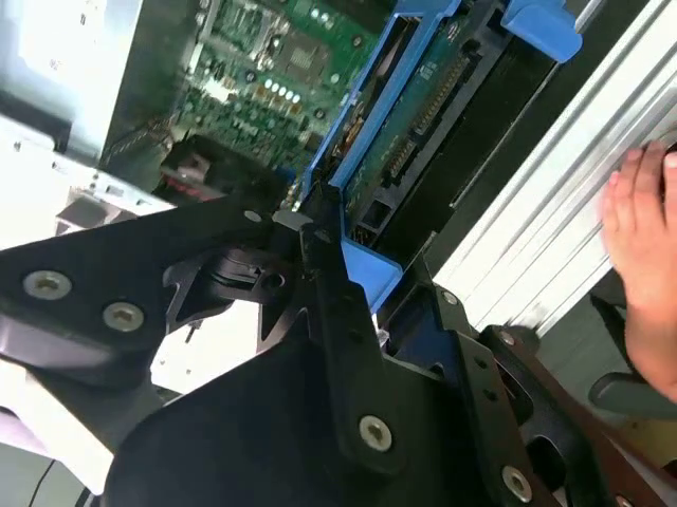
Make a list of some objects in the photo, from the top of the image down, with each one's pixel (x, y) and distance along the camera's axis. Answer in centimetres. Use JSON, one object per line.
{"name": "blue plastic bracket", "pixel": [546, 24], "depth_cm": 10.2}
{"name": "green circuit board", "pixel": [443, 64], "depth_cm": 11.7}
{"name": "green circuit board", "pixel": [270, 79], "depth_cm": 40.1}
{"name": "blue plastic bracket", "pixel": [379, 276], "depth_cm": 12.4}

